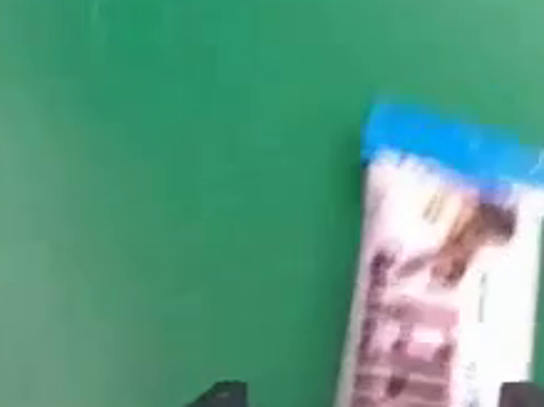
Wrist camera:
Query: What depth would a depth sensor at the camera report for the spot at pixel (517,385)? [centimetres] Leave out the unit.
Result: 10.1
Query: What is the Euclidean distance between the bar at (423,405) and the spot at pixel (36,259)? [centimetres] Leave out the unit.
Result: 6.5
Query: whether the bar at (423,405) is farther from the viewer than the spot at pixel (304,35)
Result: Nope
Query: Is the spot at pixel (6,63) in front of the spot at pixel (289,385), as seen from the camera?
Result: Nope
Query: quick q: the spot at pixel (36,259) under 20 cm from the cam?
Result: Yep
